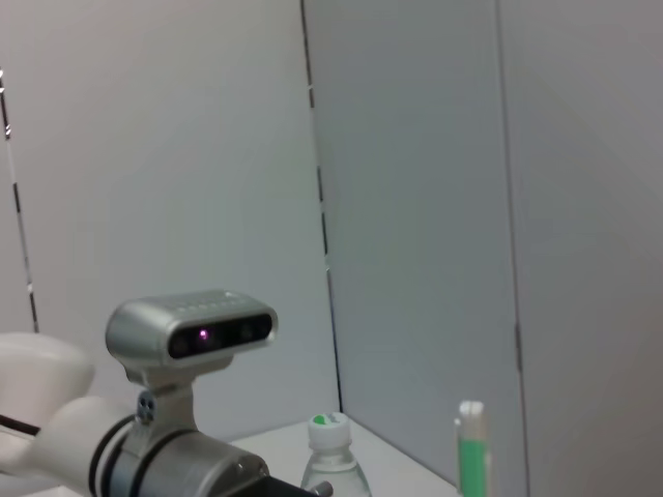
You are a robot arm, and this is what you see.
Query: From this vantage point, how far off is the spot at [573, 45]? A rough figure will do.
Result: 50 cm
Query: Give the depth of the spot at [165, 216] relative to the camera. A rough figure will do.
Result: 85 cm
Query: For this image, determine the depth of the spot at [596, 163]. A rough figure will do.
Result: 49 cm
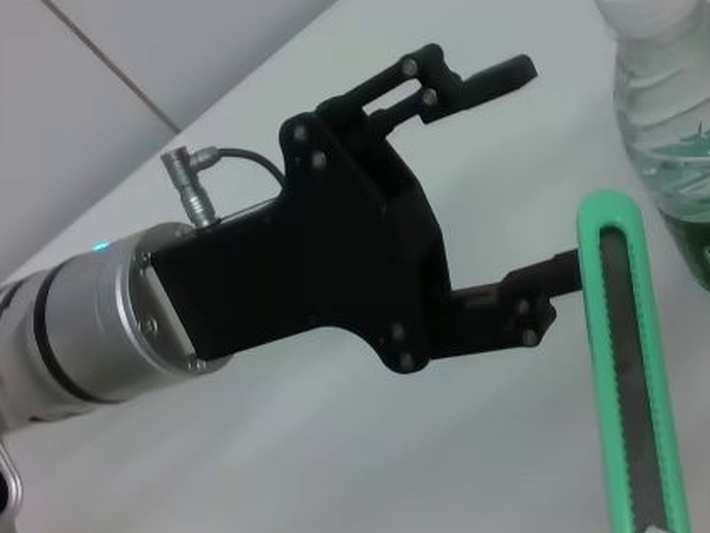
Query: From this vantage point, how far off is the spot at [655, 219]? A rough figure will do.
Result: 47 cm
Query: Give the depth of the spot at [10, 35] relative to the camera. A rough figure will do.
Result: 70 cm
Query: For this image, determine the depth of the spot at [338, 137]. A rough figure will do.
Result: 29 cm
